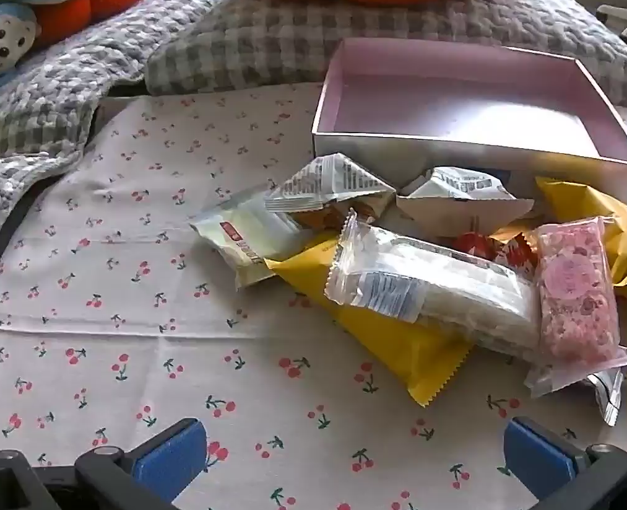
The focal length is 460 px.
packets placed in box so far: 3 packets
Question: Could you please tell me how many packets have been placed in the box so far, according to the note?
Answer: 3 packets

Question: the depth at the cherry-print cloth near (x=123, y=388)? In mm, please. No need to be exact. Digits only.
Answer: 253

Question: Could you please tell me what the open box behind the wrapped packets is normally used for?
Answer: Holding or storing things

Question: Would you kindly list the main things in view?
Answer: Wrapped packets, open box, printed cloth, checked quilted fabric, gripper jaws

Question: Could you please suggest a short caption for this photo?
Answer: Wrapped snacks beside an open box

